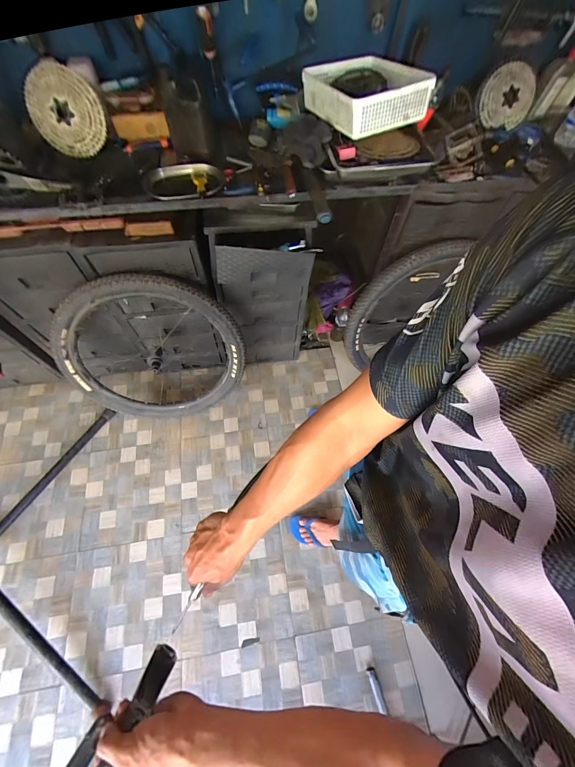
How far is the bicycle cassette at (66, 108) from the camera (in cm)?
86.4
